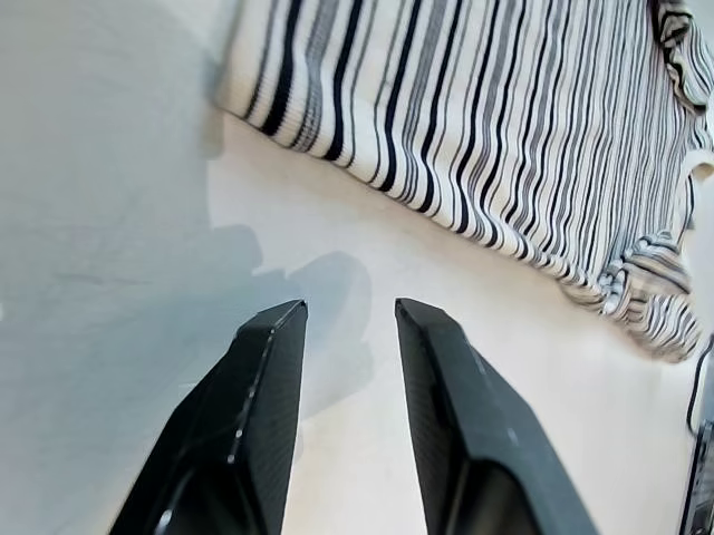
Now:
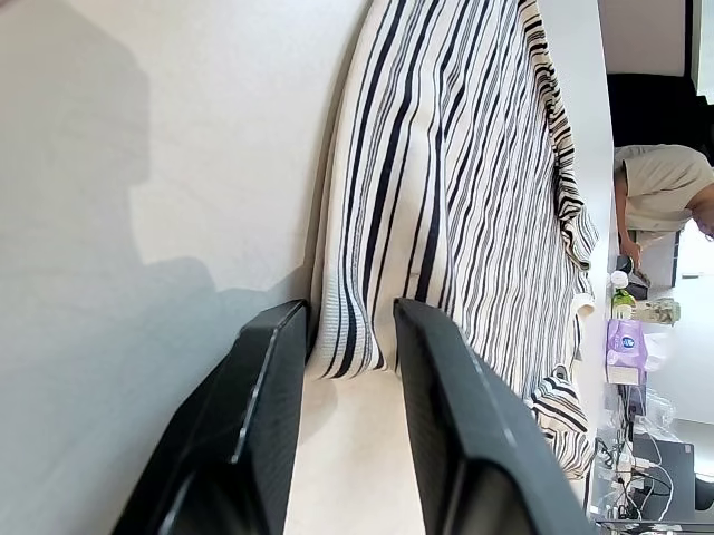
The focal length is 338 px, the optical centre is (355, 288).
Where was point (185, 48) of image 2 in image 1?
out of view
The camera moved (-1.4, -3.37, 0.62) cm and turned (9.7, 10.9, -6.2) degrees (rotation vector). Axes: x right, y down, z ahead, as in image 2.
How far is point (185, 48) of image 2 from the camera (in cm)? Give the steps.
Match in image 1: out of view, so can't triangulate
Depth by eye ≈ 7.4 cm
